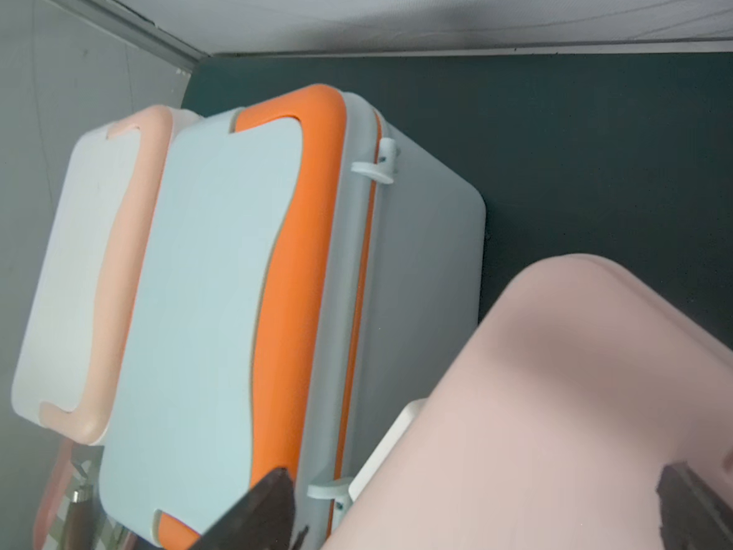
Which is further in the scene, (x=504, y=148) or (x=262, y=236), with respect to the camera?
(x=504, y=148)

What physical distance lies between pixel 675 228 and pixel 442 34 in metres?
0.246

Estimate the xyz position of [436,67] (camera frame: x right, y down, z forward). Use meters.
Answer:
(0.066, -0.176, 0.371)

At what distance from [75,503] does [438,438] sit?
0.639m

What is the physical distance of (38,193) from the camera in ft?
2.145

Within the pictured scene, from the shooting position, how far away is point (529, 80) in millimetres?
302

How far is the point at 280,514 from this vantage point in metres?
0.106

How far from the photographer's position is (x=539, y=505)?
10.2 cm

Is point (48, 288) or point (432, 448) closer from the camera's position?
point (432, 448)

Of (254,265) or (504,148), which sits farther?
(504,148)

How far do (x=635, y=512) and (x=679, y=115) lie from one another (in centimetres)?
23.9

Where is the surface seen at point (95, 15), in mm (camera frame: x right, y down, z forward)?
(-332, -309, 619)

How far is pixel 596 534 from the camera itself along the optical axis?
9.2cm

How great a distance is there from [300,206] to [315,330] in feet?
0.166

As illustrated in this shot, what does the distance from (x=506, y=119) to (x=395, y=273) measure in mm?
173

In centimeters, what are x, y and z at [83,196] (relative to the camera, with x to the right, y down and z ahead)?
(-20.1, -5.5, 36.9)

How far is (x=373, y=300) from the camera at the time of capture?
0.204m

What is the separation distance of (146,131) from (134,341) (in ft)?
0.419

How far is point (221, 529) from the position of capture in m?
0.090

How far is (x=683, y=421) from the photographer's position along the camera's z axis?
8.3 cm

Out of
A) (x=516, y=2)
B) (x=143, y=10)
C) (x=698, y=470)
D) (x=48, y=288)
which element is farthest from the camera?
(x=143, y=10)

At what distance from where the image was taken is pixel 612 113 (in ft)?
0.828

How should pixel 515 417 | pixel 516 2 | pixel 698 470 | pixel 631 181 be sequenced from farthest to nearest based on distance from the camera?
pixel 516 2 > pixel 631 181 > pixel 515 417 > pixel 698 470
